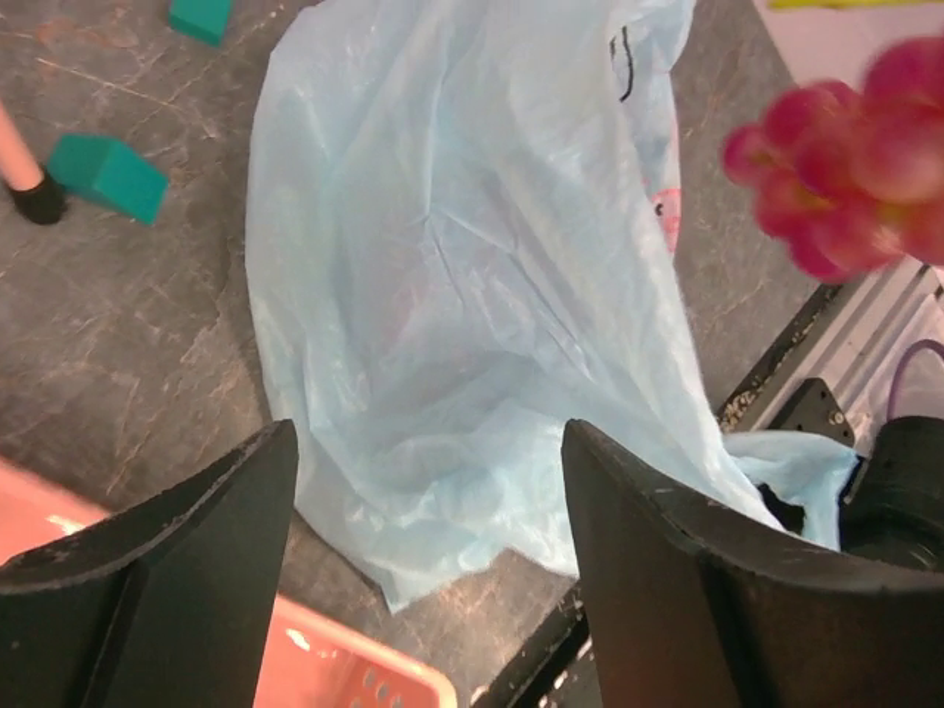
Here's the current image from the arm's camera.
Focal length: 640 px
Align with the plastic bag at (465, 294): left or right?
Right
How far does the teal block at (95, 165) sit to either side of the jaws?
Left 0.147 meters
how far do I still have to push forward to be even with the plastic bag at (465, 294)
0.114 meters
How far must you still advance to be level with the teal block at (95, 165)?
0.160 meters
